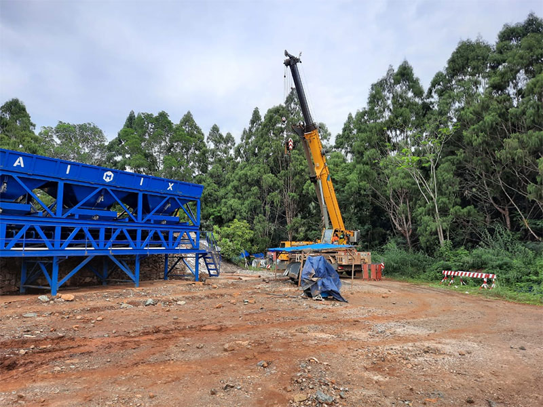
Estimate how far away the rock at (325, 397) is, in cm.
398.2
